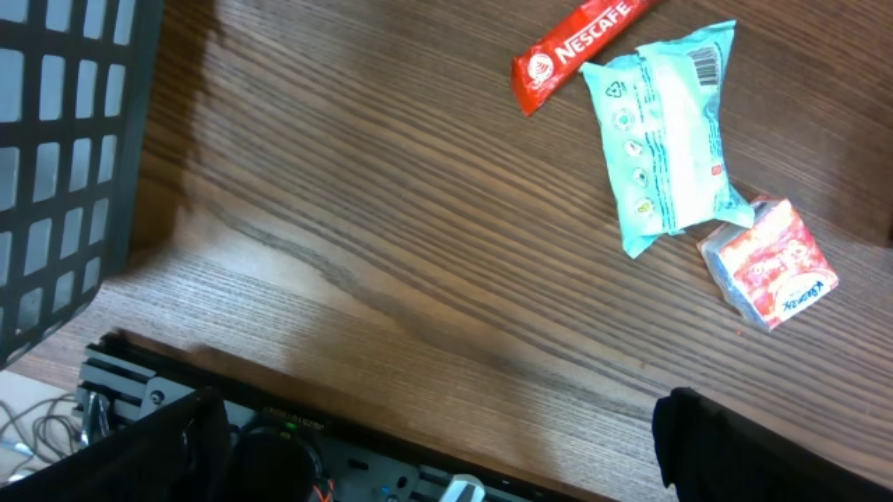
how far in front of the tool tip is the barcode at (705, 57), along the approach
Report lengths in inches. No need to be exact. Estimated 8 inches.
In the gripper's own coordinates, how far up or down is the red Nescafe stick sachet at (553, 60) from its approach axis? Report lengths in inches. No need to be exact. The gripper should go 2 inches up.
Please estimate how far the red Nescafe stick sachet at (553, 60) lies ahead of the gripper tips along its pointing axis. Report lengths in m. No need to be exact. Roughly 0.22 meters ahead of the tips.
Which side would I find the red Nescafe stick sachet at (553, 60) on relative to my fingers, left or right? I'd say right.
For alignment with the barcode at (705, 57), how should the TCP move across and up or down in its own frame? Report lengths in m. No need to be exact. The gripper should go 0.14 meters right and 0.06 meters up.
